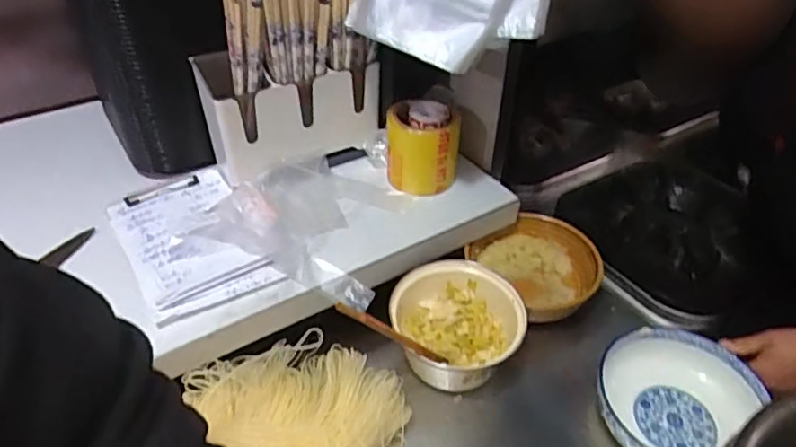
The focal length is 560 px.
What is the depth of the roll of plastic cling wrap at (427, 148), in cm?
78.7
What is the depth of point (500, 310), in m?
0.640
